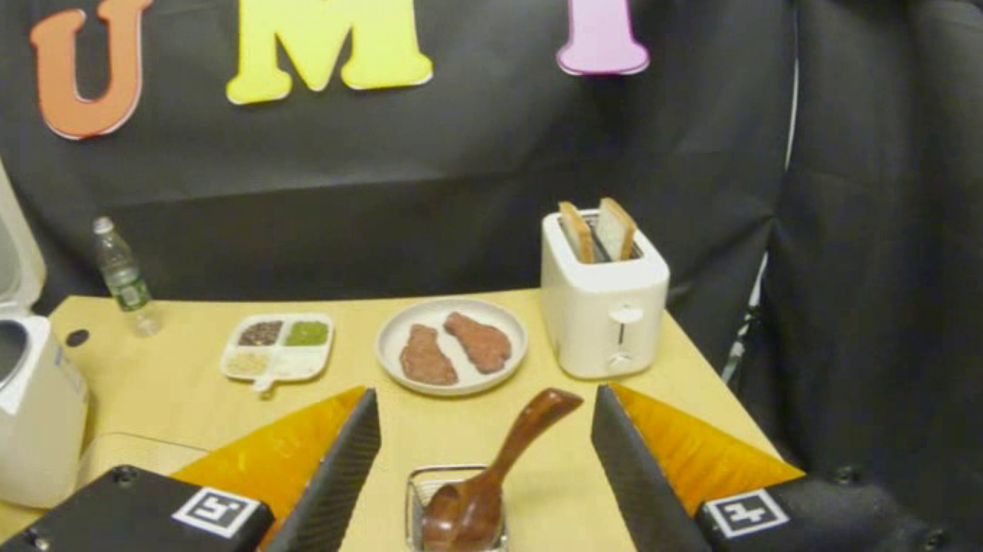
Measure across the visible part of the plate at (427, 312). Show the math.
True span ≈ 20.4 cm
Edge pixels: (376, 348), (526, 348)
Span in the image = 526 - 376 = 150 px
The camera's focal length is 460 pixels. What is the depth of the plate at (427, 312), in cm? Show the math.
Distance from the camera = focal length × true span / span in the image = 460 × 20.4 / 150 = 62.6 cm
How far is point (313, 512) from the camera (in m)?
0.07
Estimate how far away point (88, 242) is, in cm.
71.6
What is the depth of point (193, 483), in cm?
6.7
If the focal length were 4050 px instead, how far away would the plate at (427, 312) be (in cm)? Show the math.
Distance from the camera = focal length × true span / span in the image = 4050 × 20.4 / 150 = 550.8 cm
